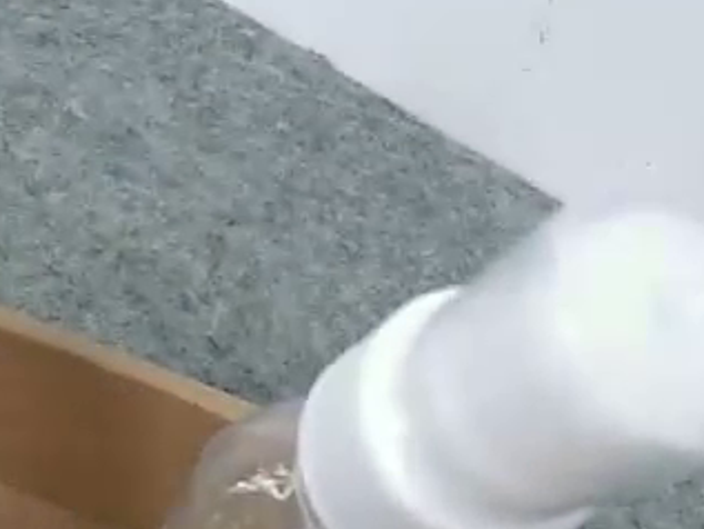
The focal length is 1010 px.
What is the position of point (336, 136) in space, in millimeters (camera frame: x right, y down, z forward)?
(-5, -39, 316)

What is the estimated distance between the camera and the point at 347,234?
300mm

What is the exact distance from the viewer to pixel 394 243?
0.985 feet

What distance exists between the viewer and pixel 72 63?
12.26 inches

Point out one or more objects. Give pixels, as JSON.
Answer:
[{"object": "box wall", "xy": [49, 418]}]

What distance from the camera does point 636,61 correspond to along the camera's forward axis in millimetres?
263

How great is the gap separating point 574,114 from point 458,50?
0.118 ft

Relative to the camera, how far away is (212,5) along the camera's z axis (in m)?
0.333

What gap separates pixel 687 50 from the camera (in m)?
0.255

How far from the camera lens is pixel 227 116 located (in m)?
0.313

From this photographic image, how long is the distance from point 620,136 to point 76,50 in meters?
0.162

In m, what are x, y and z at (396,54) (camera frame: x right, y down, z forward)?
(0.012, -0.060, 0.303)

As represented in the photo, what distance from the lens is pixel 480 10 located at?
27.8cm
